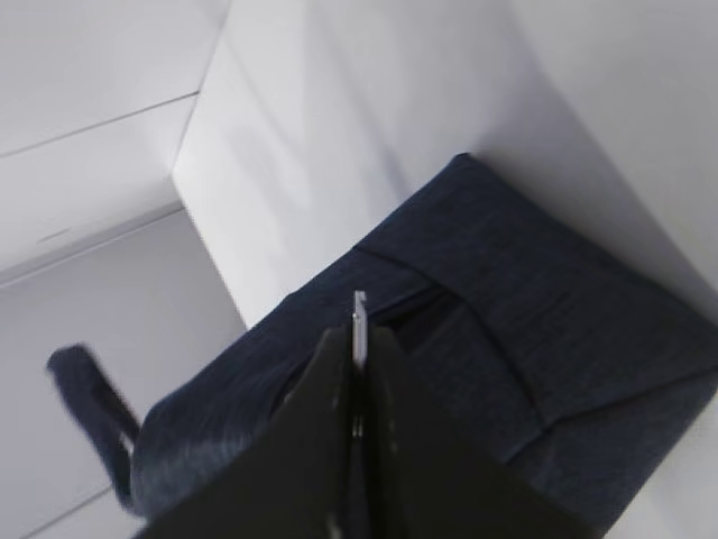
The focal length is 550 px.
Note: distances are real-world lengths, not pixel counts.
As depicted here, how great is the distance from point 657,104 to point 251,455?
166 millimetres

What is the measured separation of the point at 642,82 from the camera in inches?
6.93

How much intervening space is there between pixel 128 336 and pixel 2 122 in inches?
23.71

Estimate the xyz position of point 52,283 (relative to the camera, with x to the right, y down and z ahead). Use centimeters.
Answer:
(-52.0, 5.8, 93.3)

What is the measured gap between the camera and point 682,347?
189 millimetres

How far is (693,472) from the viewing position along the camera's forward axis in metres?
0.237

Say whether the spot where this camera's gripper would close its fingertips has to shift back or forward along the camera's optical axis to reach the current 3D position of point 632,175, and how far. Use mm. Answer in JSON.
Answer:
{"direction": "forward", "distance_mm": 72}

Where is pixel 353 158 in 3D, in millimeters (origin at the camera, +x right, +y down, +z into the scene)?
(-5, -56, 343)

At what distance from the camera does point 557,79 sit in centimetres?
20.1

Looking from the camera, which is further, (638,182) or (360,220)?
(360,220)

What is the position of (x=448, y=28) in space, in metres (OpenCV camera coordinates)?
(0.037, -0.094, 0.235)

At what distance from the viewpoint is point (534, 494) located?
0.064 m

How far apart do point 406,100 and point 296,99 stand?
12.3 cm

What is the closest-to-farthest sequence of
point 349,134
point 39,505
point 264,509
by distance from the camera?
1. point 264,509
2. point 349,134
3. point 39,505

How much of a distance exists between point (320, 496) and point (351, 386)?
36 millimetres

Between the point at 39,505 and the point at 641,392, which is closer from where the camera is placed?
the point at 641,392

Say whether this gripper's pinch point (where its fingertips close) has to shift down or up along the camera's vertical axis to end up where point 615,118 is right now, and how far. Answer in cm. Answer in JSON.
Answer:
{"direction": "up", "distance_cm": 7.0}

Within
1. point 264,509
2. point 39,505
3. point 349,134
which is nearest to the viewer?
point 264,509

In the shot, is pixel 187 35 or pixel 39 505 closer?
pixel 187 35

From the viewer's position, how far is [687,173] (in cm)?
17.8

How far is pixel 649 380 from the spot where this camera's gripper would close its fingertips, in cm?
11.7

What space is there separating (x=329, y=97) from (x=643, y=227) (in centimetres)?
20.4

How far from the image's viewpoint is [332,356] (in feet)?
0.331

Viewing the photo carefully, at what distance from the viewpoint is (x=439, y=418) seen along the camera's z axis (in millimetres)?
82

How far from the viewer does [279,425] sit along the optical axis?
3.16 inches

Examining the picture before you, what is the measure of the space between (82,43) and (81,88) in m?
0.065

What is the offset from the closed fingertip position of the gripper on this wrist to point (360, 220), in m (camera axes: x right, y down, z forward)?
(0.001, -0.045, 0.249)
